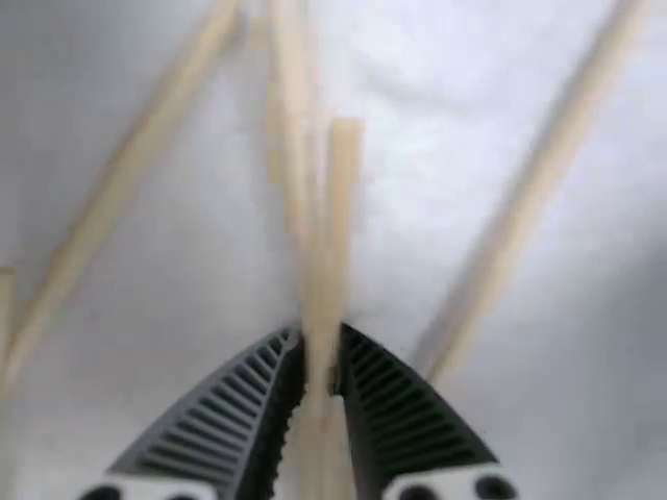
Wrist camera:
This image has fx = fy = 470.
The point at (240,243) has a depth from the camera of 12.3 centimetres.
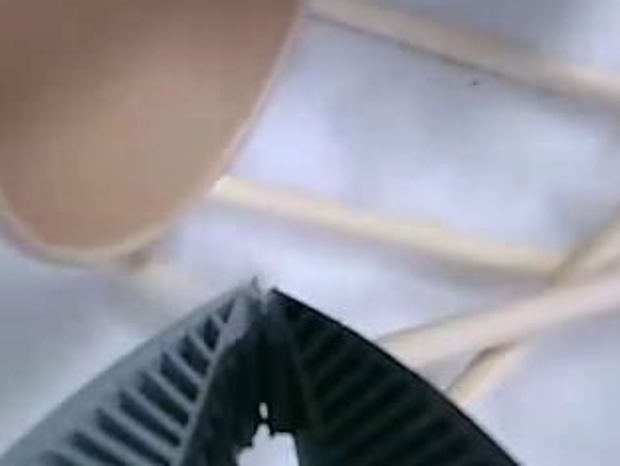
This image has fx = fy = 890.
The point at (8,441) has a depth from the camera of 14.2 centimetres.
